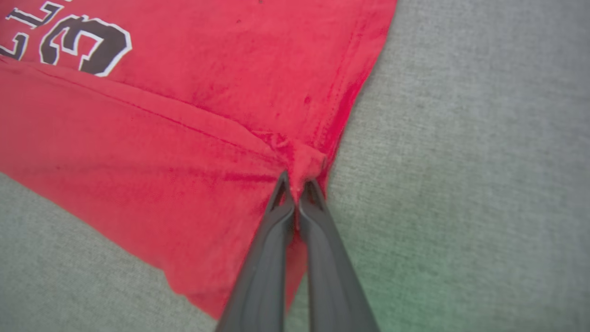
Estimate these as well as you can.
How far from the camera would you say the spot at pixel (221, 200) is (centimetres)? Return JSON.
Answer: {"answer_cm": 10.6}
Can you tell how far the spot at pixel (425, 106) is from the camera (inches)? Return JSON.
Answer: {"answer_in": 4.1}
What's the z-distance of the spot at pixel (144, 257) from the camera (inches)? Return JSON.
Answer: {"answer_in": 4.2}
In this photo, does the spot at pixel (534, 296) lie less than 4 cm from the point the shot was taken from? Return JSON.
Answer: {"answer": false}
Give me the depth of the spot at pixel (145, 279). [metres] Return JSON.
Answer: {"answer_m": 0.104}
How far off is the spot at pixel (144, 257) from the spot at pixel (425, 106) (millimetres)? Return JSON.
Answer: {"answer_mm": 151}
